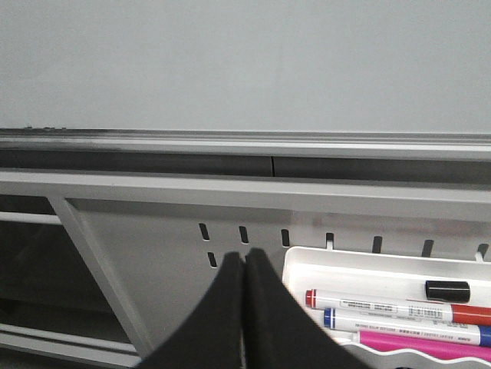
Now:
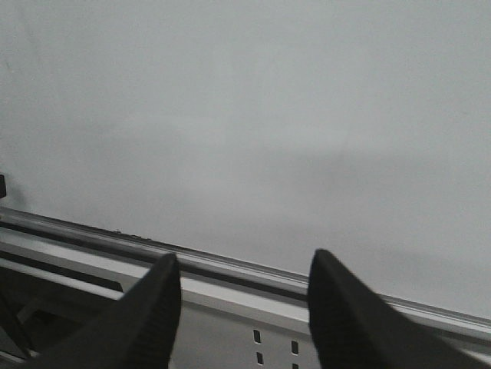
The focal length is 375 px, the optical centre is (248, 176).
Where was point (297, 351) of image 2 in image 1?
[247, 239]
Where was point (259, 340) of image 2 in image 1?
[207, 236]
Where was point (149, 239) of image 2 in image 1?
[64, 128]
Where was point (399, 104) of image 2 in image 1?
out of view
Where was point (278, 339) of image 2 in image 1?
[225, 228]
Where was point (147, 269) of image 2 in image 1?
[73, 174]
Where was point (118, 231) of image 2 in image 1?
[29, 126]
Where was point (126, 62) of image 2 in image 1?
out of view
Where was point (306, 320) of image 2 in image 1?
[247, 191]
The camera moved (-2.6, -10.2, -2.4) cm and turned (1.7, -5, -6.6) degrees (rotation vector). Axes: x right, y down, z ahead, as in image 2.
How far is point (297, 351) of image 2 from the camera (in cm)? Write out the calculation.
Match in image 1: (247, 239)
Lens distortion: small
Without the rotation = (247, 239) rotated by (-1.7, 5, 6.6) degrees = (272, 252)
Shift in y = 252 - 351 = -99 px
Pixels from centre = 252 - 176 = 76 px
Depth = (focal length × move down - pixels from centre × move ahead) / shift = (375 × (-10.2) - 76 × (-2.4)) / (-99) = (-3825 - (-182.4)) / (-99) = -3642.6 / (-99) = 36.8 cm
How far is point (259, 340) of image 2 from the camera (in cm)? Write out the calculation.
Match in image 1: (207, 236)
Lens distortion: small
Without the rotation = (207, 236) rotated by (-1.7, 5, 6.6) degrees = (232, 244)
Shift in y = 244 - 340 = -96 px
Pixels from centre = 244 - 176 = 68 px
Depth = (focal length × move down - pixels from centre × move ahead) / shift = (375 × (-10.2) - 68 × (-2.4)) / (-96) = (-3825 - (-163.2)) / (-96) = -3661.8 / (-96) = 38.1 cm
